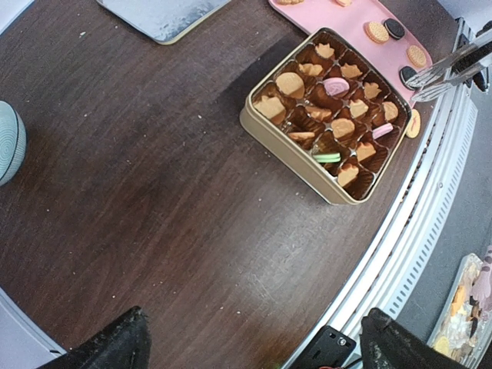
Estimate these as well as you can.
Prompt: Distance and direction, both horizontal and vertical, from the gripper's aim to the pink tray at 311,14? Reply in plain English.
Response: The in-plane displacement between the gripper axis and the pink tray at 311,14 amounts to 3.6 inches right and 8.2 inches up.

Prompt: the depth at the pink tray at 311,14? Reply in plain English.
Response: The camera's distance to the pink tray at 311,14 comes out to 13.9 inches.

